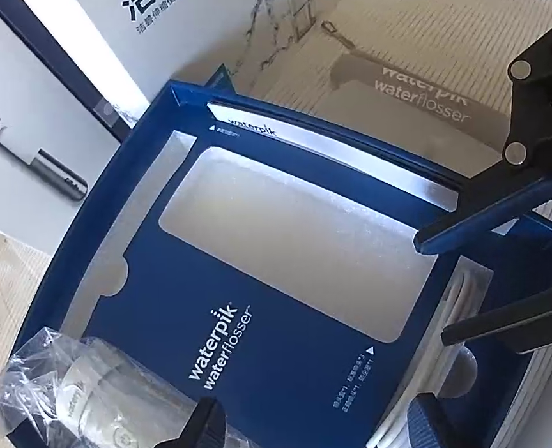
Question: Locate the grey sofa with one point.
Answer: I can't spot any grey sofa.

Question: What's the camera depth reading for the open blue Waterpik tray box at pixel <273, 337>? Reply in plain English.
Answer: It's roughly 14.2 cm from the lens.

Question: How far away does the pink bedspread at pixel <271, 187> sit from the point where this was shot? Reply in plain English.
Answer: I can't answer that: there isn't a pink bedspread in the photo.

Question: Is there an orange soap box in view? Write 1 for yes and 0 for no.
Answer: 0

